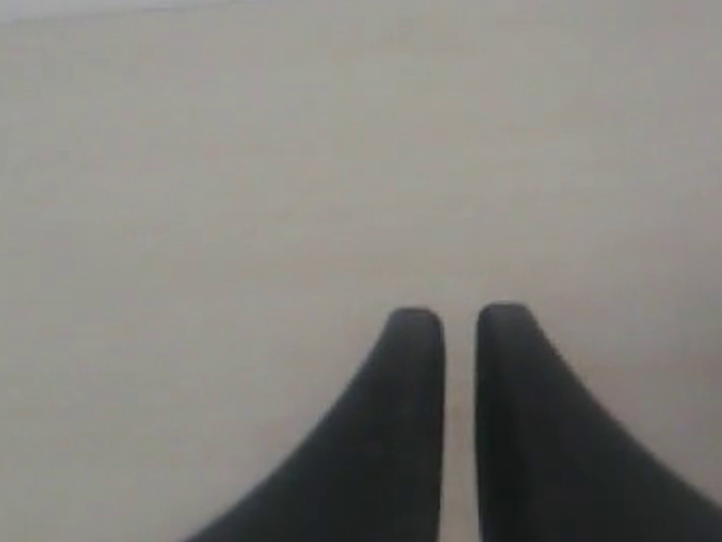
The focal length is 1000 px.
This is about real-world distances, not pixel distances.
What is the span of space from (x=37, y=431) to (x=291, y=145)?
0.657 ft

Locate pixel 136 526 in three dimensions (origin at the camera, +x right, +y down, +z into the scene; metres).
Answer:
(-0.072, 0.082, 0.352)

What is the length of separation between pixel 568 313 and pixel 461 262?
0.056 metres

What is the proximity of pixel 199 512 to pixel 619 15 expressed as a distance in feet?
1.304

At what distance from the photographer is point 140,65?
25.06 inches

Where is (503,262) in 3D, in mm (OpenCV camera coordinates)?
(61, -3, 423)

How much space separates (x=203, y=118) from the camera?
56.8 centimetres

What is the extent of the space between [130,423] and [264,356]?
0.176ft

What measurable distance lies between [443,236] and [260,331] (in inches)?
3.57

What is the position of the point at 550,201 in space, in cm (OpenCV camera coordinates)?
(8.7, -3.1, 45.2)

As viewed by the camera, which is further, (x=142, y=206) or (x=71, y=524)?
(x=142, y=206)

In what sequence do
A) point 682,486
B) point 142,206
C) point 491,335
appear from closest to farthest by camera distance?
point 682,486
point 491,335
point 142,206

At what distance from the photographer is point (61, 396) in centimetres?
40.8

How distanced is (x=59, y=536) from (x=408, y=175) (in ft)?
0.731

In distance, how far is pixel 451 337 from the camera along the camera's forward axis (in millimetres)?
394

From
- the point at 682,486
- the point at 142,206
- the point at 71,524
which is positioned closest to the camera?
the point at 682,486

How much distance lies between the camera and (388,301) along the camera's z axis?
0.418 metres

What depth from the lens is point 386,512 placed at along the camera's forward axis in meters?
0.074

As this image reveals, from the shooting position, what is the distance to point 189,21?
68.1cm

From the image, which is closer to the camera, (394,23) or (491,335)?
(491,335)

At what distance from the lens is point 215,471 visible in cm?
36.4

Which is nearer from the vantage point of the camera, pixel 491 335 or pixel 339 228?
pixel 491 335

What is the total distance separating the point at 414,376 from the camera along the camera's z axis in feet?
0.320
